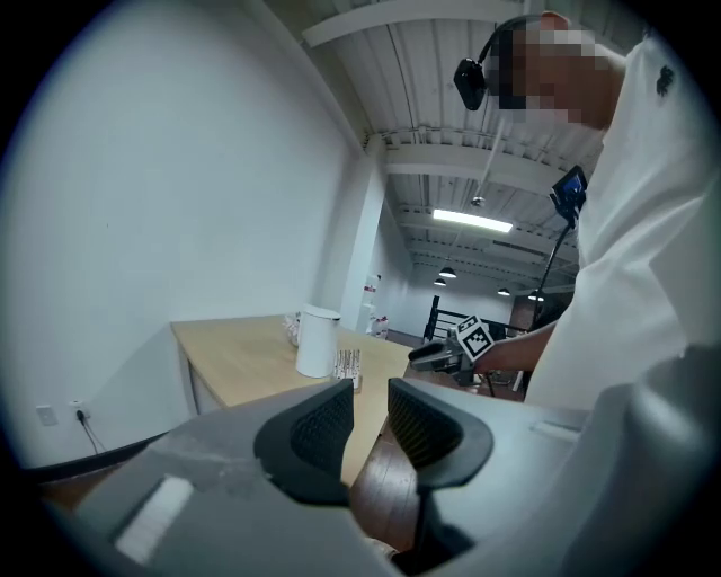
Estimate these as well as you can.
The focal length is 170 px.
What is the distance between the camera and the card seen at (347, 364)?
0.493 meters

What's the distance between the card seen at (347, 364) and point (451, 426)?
0.482 meters

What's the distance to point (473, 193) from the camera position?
2.164 meters

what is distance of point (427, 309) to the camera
4.448 meters

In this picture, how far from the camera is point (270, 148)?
0.776 meters

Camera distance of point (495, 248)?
3.225 meters

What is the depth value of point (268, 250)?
0.989 meters

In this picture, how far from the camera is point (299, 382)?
0.482 meters

